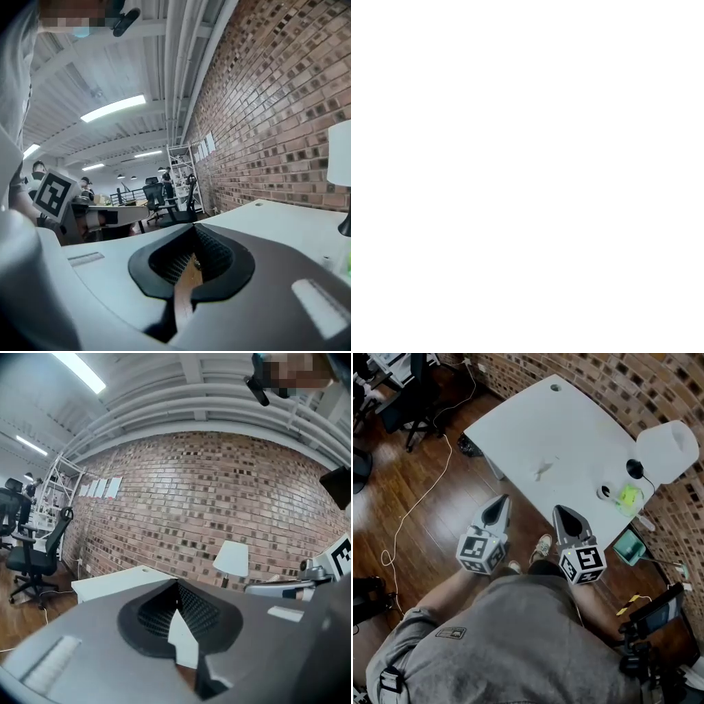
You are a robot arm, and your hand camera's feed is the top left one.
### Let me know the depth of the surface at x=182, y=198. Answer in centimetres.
295.3 cm

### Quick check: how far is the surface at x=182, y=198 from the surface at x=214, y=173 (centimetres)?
164.6 cm

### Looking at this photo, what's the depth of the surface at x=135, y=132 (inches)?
136.6 in

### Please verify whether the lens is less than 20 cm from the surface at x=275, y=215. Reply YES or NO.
NO

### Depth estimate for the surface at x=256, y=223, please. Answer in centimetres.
38.4 cm

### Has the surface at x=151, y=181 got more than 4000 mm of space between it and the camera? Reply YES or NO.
NO

